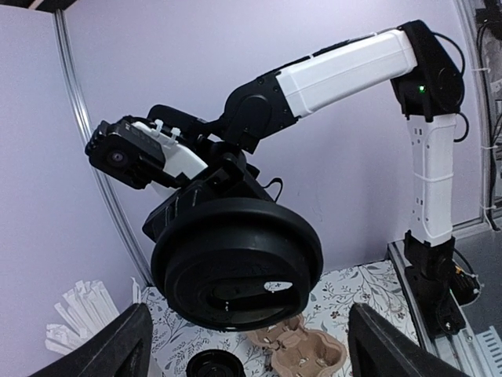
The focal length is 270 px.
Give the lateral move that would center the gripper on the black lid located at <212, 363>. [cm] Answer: Left: 6.0 cm.
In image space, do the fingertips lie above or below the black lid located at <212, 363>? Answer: Above.
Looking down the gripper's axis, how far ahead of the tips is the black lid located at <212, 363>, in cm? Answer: 14.3 cm.
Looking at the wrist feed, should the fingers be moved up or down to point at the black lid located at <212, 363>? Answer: Down.
